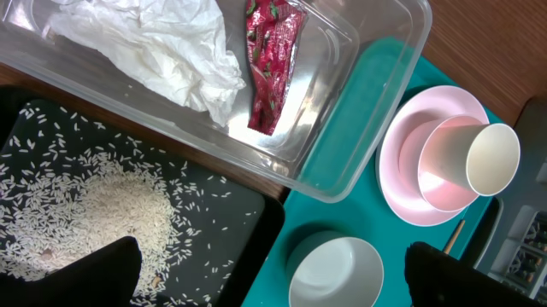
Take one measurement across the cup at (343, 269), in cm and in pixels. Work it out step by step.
Physical size ≈ 11.8 cm
Opposite edges: (287, 269), (382, 269)
Size in pixels = 382 - 287 = 95 px
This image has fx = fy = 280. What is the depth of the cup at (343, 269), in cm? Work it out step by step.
Depth = focal length × physical size / size in pixels = 280 × 11.8 / 95 = 34.8 cm
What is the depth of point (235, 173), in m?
0.31
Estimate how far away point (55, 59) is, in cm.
23.9
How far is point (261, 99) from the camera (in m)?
0.27
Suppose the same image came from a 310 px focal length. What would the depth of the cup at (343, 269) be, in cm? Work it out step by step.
Depth = focal length × physical size / size in pixels = 310 × 11.8 / 95 = 38.5 cm
